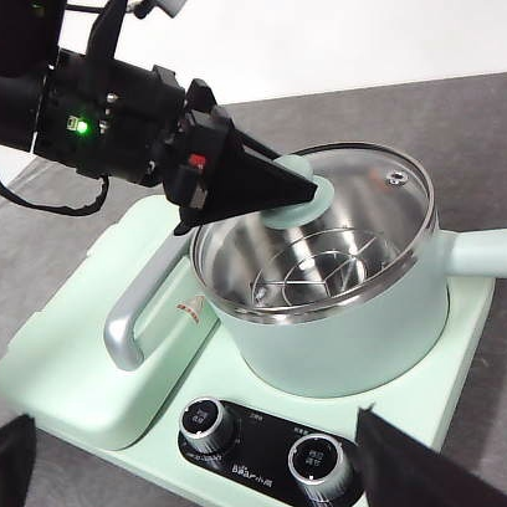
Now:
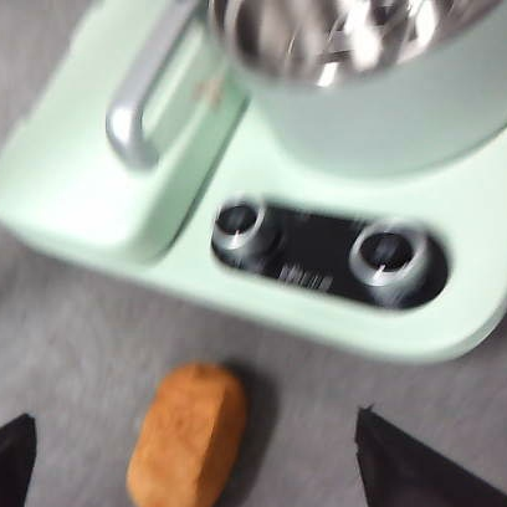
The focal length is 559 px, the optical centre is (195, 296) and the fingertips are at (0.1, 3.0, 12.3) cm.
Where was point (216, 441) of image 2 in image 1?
out of view
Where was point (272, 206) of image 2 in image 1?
[230, 410]
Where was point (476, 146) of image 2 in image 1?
[390, 380]
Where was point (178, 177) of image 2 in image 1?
[157, 376]
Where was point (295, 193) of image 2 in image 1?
[249, 400]
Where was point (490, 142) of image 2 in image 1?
[401, 377]
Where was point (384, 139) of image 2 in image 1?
[319, 365]
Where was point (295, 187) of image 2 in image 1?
[250, 395]
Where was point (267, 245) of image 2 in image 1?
[224, 443]
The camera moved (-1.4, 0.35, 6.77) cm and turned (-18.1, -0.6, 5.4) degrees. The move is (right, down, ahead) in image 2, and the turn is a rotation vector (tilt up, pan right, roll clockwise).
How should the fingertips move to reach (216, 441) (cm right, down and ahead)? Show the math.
Match in image 1: out of view, so can't triangulate
Depth by eye ≈ 30.6 cm
Right of the camera = (x − centre x) × depth ÷ focal length = (216 − 195) × 30.6 ÷ 559 = 1.1 cm
Down from the camera = (y − centre y) × depth ÷ focal length = (441 − 296) × 30.6 ÷ 559 = 7.9 cm
Offset = (right, down, depth) − fingertips = (1.1, 7.9, 30.6) − (0.1, 3.0, 12.3) = (1.0, 4.9, 18.3) cm
If I closed now, would that point be between the fingertips? no
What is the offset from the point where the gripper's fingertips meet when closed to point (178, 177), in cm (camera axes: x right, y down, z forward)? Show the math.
Match in image 1: (157, 376)
Lens distortion: small
Corrected for the turn = (157, 376) rotated by (18.1, 0.6, -5.4) degrees = (162, 201)
Parallax in y = 201 − 177 = 24 px
Pixels from centre = 201 − 296 = -95 px
Depth = (focal length × move down − pixels from centre × move ahead) ÷ parallax = (559 × 0.35 − (-95) × 6.77) ÷ 24 = (195.65 − (-643.15)) ÷ 24 = 838.8 ÷ 24 = 34.9 cm
Right of the camera = (x − centre x) × depth ÷ focal length = (178 − 195) × 34.9 ÷ 559 = -1.1 cm
Down from the camera = (y − centre y) × depth ÷ focal length = (177 − 296) × 34.9 ÷ 559 = -7.4 cm
Offset = (right, down, depth) − fingertips = (-1.1, -7.4, 34.9) − (0.1, 3.0, 12.3) = (-1.2, -10.4, 22.6) cm
If I closed now, would that point be between the fingertips? no
